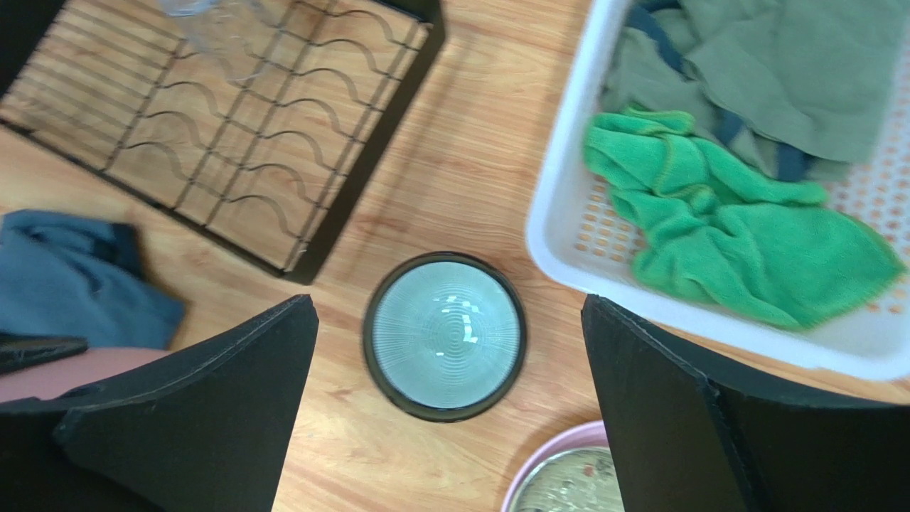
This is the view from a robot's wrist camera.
- Does the TCP fall short of the dark teal bowl at x=444, y=334 after 4.6 centimetres along its heading?
- yes
- Advance the TCP 40 centimetres along its approach direction: would it remain short of the folded blue-grey cloth at x=75, y=278?
- no
- The dark teal bowl at x=444, y=334 sideways from the fingers: how far?
- Estimate: 0.3 centimetres left.
